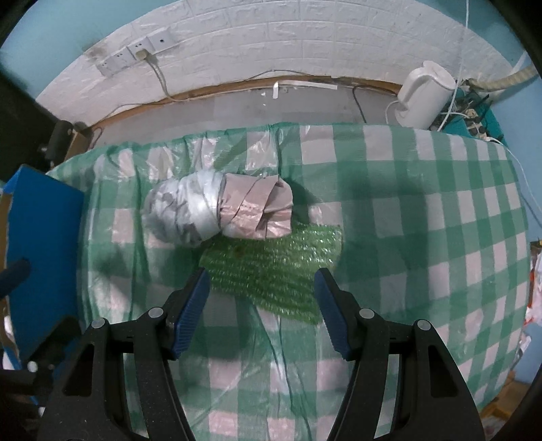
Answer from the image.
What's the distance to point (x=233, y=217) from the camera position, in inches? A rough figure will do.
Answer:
5
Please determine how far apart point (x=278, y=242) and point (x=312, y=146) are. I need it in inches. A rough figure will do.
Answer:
3
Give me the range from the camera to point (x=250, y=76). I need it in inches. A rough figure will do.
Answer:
24
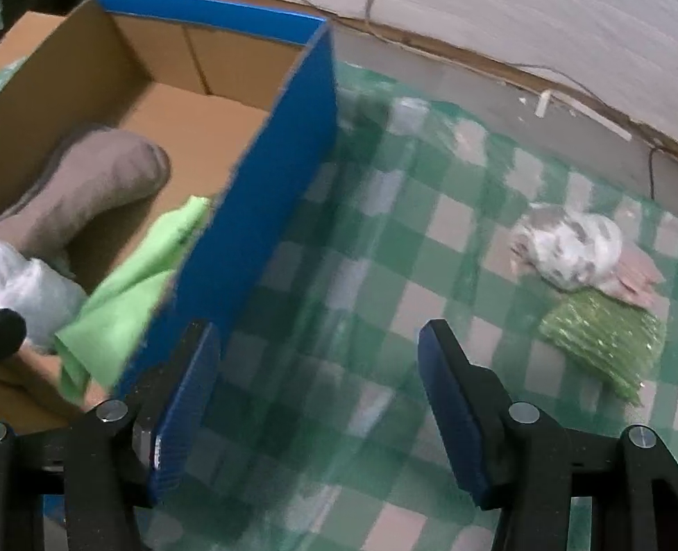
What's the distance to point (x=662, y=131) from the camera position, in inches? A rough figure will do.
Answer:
28
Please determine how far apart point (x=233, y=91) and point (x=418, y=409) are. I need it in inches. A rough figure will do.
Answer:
11
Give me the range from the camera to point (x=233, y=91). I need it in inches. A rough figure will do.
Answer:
13
